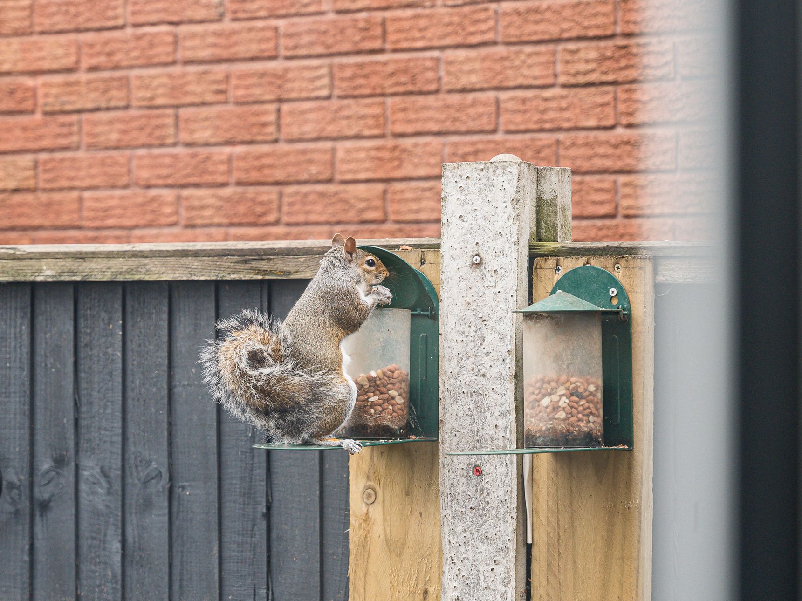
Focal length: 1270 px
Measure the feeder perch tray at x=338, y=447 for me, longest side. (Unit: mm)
212 mm
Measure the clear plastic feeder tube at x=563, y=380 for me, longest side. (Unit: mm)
153 mm
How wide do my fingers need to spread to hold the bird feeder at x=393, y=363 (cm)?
12.0 cm
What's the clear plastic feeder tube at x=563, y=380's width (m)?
0.089 m
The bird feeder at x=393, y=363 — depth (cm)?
156.3 cm
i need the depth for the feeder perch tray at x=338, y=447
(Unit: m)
1.484 m
